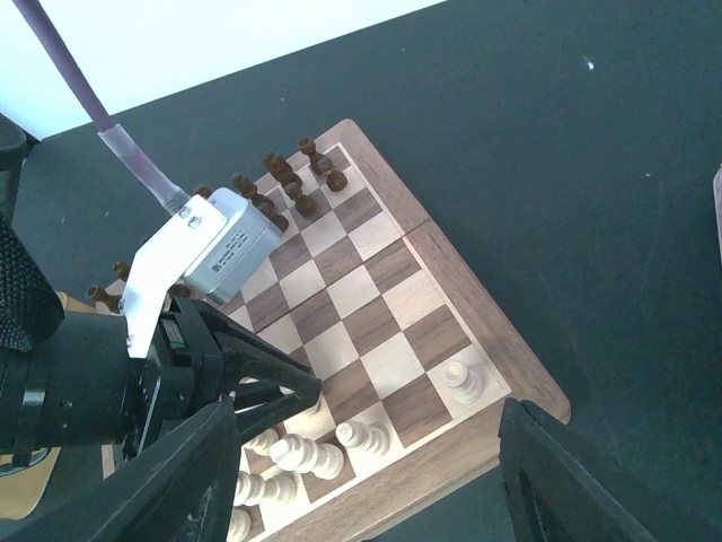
The range from the camera to point (403, 84) is 41.0 centimeters.
Measured from the camera, the closer of point (108, 417) and point (228, 149) is point (108, 417).
Relative to the camera, point (234, 368) sits at a depth of 19.8 centimeters.
The camera sees point (499, 387) at a depth of 22.9 centimeters.
The depth of point (228, 63) is 58.5 centimeters.
Measured from the camera, point (546, 166) is 30.7 centimeters away.
